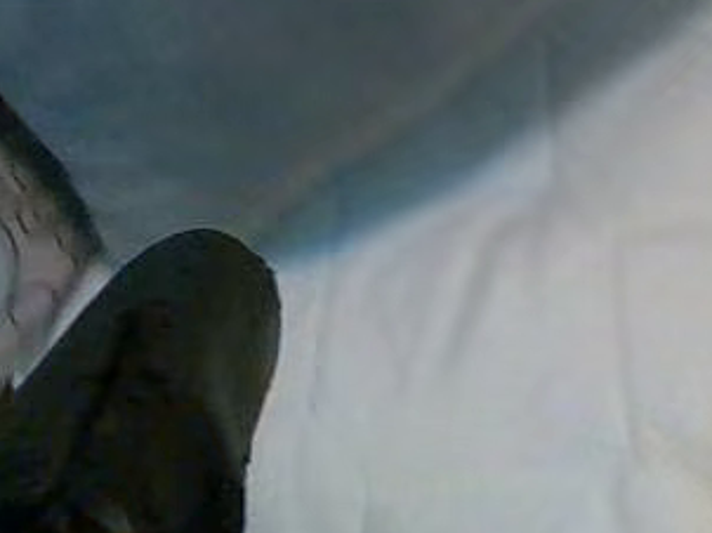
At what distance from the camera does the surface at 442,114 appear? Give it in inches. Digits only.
14.6

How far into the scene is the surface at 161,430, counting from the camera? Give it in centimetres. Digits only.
7.3

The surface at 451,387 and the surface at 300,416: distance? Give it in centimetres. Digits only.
5.1

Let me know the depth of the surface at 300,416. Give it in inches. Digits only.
12.9

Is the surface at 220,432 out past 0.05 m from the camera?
Yes.

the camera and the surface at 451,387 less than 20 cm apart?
No.

